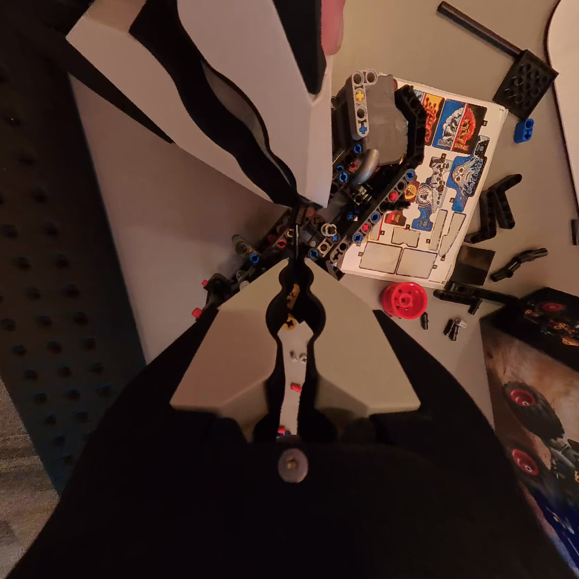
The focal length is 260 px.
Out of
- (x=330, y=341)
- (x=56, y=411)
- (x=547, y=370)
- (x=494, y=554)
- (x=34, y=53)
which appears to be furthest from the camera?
(x=56, y=411)

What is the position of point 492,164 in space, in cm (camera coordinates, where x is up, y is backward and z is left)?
(10.0, -20.3, -16.3)

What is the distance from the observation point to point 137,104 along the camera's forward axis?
94mm

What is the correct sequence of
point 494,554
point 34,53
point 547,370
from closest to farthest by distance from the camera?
point 494,554 → point 34,53 → point 547,370

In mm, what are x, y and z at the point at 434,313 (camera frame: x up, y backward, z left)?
(-22, -241, -135)

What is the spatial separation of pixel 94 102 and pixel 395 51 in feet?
0.676

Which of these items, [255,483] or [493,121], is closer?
[255,483]

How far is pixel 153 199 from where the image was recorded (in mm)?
195

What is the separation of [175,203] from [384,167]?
0.149 meters

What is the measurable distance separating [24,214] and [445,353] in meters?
0.353

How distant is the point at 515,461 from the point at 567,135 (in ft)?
1.019

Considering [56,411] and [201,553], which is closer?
[201,553]

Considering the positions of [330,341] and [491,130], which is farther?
[491,130]

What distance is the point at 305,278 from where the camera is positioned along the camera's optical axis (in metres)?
0.123

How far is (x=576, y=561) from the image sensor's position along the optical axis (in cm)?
23.5

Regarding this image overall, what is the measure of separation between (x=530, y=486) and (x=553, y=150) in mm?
319

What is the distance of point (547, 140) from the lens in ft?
0.653

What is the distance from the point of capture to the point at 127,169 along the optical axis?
0.187 metres

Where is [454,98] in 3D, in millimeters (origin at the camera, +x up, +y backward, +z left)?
(141, -186, -122)

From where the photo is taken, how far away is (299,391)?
250 mm

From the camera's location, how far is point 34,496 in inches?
46.35

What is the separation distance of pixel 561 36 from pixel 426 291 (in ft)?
0.658

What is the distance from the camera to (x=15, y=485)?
115.5 centimetres
